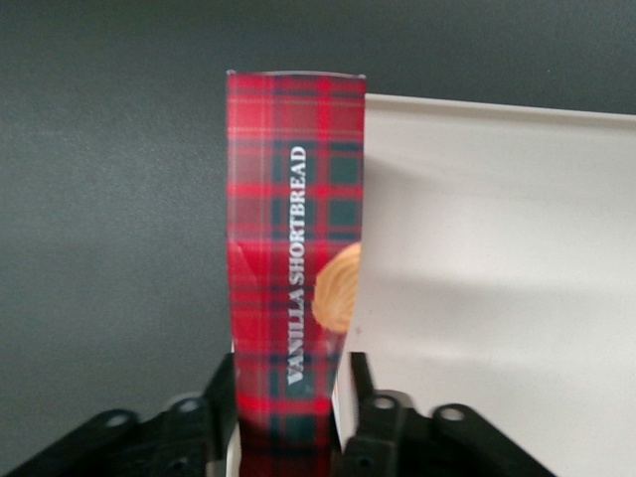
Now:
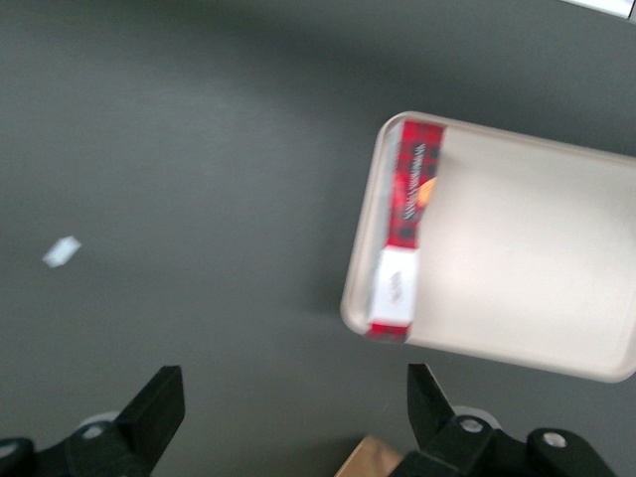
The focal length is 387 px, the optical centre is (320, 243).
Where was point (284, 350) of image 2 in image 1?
out of view
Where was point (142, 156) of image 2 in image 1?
out of view
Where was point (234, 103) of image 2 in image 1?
out of view
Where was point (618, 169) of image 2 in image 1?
out of view
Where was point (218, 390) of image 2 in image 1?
out of view
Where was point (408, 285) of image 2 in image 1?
out of view
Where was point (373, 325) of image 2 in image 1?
out of view
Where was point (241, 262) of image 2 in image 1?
out of view
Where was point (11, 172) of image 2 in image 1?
out of view
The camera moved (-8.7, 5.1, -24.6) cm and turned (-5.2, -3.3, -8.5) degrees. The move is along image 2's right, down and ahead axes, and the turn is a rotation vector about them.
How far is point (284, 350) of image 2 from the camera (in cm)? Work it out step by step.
Match in image 1: out of view, so can't triangulate
Depth by eye ≈ 48.9 cm
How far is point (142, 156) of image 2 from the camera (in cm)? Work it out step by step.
Match in image 1: out of view, so can't triangulate
Depth by eye ≈ 45.9 cm
